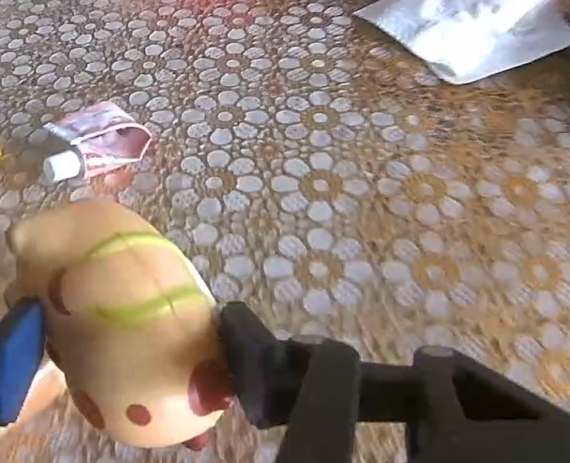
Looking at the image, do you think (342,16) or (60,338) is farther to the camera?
(342,16)

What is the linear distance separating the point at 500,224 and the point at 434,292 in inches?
1.97

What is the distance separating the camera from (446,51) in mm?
323

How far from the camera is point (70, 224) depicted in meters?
0.14

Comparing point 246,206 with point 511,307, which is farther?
point 246,206

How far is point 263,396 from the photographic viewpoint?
102 millimetres

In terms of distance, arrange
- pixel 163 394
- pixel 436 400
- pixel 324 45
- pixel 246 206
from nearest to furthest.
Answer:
pixel 436 400 < pixel 163 394 < pixel 246 206 < pixel 324 45

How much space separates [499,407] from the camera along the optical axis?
8.3 centimetres

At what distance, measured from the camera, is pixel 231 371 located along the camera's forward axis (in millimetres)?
123

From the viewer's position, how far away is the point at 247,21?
1.163ft

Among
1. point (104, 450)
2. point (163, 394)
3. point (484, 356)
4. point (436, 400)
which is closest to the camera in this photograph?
point (436, 400)

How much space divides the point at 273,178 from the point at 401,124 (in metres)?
0.07

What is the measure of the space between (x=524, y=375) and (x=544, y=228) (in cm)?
7.4

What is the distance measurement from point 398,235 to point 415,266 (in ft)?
0.06

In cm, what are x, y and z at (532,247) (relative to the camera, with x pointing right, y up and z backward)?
(11.1, -0.9, -24.8)

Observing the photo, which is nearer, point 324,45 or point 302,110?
point 302,110

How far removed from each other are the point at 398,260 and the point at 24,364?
6.63 inches

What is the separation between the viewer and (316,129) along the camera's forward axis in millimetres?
293

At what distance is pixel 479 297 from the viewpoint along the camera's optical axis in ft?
0.76

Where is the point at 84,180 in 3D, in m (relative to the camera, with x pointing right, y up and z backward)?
(-0.095, 0.024, -0.271)

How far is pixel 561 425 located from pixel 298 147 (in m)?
0.23

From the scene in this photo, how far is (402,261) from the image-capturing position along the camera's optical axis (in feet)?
0.80

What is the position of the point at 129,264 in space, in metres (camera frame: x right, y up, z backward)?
(-0.035, -0.008, -0.132)
